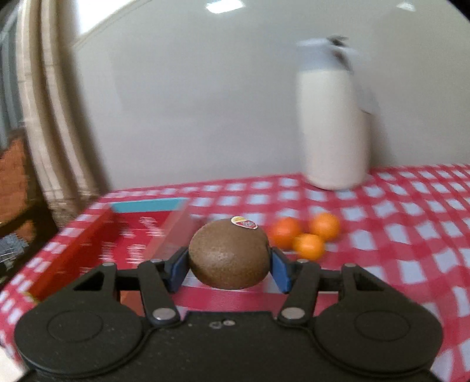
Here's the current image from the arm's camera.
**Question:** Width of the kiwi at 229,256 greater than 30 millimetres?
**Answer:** Yes.

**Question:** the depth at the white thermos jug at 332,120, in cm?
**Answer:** Around 30.6 centimetres.

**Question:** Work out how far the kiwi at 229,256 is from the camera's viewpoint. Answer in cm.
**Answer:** It's 11.3 centimetres away.

